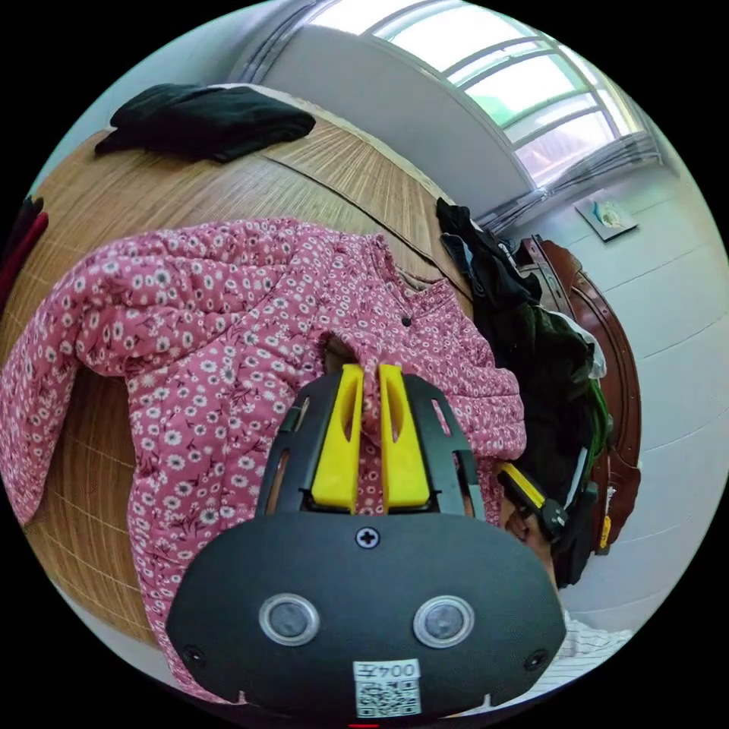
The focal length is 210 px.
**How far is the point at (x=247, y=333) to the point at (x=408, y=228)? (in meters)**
0.518

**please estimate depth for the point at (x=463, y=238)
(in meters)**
0.612

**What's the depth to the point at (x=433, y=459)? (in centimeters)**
7.2

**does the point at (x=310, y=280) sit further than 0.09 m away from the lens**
Yes

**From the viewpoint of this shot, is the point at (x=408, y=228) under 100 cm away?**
Yes

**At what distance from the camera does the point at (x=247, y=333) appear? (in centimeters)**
16.8

